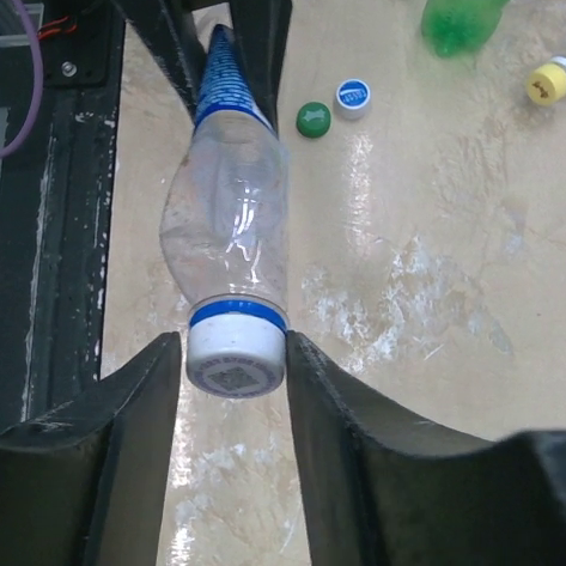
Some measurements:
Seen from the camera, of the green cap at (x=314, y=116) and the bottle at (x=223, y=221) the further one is the green cap.
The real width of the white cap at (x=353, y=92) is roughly 2.9 cm.
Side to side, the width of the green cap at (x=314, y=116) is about 2.9 cm.
